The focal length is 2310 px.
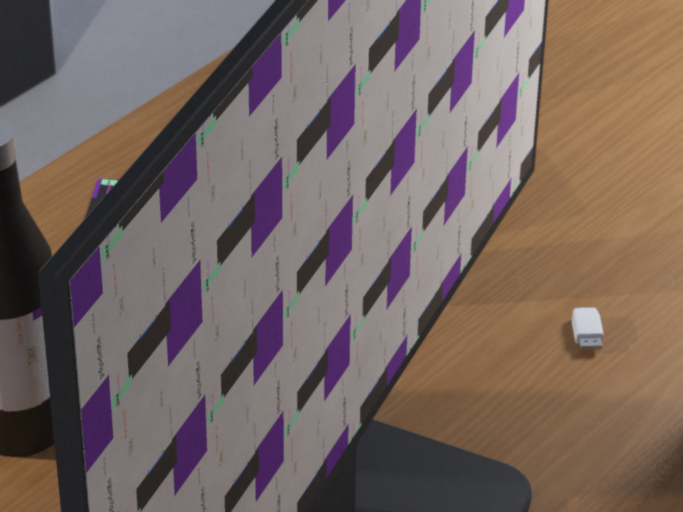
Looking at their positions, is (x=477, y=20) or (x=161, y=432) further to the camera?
(x=477, y=20)

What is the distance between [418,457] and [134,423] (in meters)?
0.453

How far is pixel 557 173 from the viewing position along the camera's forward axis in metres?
1.667

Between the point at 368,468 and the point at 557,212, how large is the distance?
29.6 cm

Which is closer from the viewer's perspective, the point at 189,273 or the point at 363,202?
the point at 189,273

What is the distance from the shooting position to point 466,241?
4.626 feet

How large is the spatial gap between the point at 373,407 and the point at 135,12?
6.126 ft

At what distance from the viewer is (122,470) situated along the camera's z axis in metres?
1.005

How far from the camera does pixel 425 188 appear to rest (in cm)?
130.0

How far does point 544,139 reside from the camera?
1.697m

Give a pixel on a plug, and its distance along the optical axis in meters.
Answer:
[588,328], 1.524 meters

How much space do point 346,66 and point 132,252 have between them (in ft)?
0.706

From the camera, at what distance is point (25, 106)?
296.2cm

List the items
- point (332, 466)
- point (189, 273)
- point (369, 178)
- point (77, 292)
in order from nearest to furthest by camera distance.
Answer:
point (77, 292), point (189, 273), point (369, 178), point (332, 466)

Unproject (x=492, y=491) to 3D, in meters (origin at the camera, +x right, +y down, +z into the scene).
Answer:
(0.092, 0.144, 1.410)

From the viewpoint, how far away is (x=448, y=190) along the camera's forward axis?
4.407 ft

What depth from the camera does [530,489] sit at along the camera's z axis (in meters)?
1.414

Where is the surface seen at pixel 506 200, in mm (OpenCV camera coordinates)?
(105, -35, 1469)
